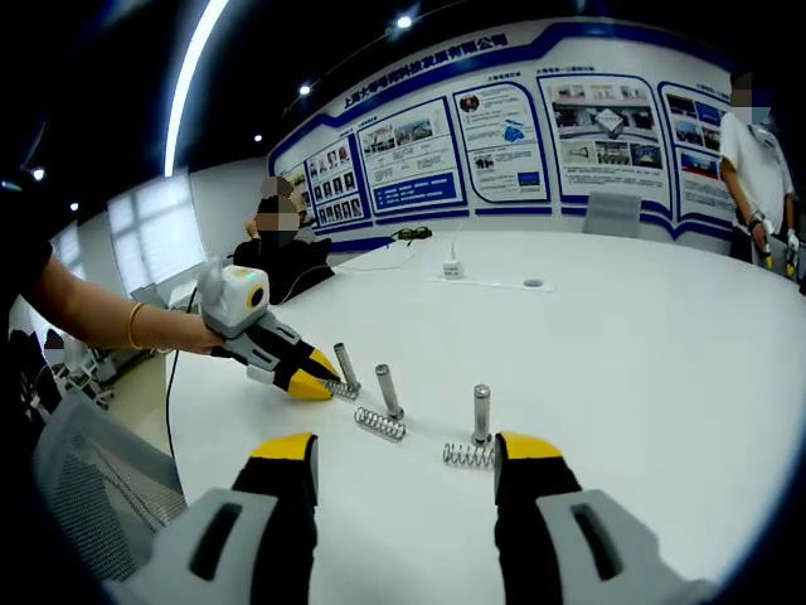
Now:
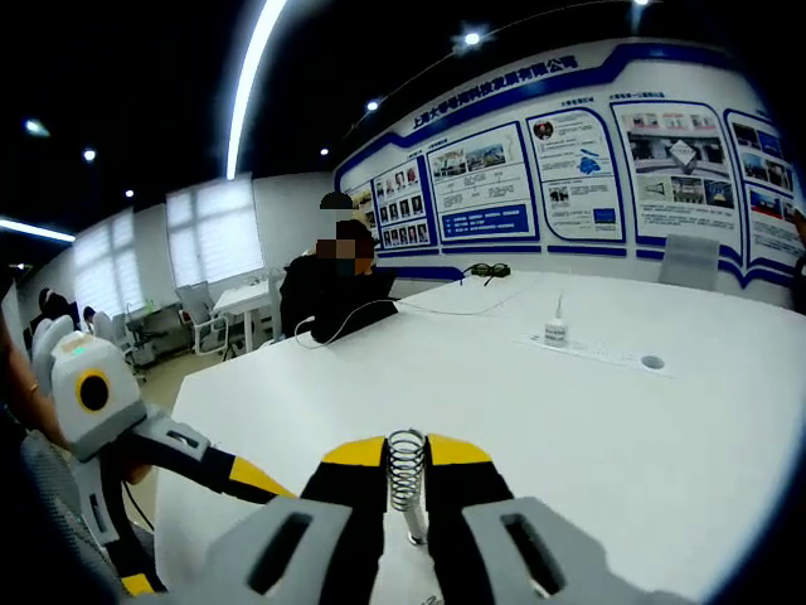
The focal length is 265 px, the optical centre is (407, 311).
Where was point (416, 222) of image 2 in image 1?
[349, 198]
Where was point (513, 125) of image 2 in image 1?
[440, 100]
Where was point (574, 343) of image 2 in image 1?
[469, 276]
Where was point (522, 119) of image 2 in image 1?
[449, 94]
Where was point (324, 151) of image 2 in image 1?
[257, 137]
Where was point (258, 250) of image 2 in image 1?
[200, 244]
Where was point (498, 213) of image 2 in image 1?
[426, 183]
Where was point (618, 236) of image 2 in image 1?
[543, 196]
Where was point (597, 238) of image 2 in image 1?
[522, 199]
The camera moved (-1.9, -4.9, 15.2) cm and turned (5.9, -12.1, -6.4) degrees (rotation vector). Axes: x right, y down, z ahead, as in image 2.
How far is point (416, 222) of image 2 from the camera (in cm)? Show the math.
In image 1: (349, 198)
Lens distortion: too large to triangulate
Depth ≈ 313.6 cm
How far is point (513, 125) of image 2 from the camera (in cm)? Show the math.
In image 1: (440, 100)
Lens distortion: too large to triangulate
Depth ≈ 172.8 cm
